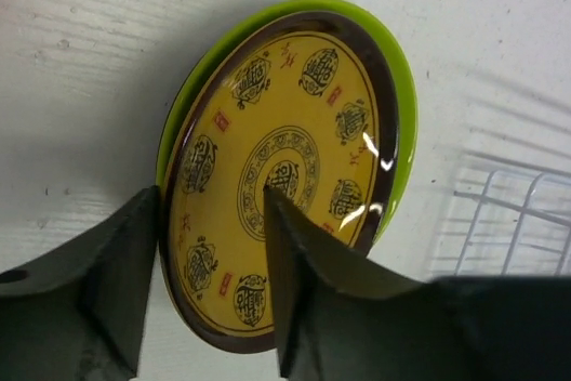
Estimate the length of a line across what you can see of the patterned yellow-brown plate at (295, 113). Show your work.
Real span ≈ 14.7 cm
Edge pixels: (217, 345), (339, 15)
Span in the image = √((339 - 217)² + (345 - 15)²) = 352 px
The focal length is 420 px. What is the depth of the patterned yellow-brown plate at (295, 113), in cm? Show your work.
Depth = focal length × real span / span in the image = 420 × 14.7 / 352 = 17.5 cm
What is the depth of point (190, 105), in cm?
15.1
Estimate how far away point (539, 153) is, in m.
0.34
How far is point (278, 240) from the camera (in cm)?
11.6
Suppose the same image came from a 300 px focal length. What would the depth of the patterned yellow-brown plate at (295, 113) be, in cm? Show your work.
Depth = focal length × real span / span in the image = 300 × 14.7 / 352 = 12.5 cm
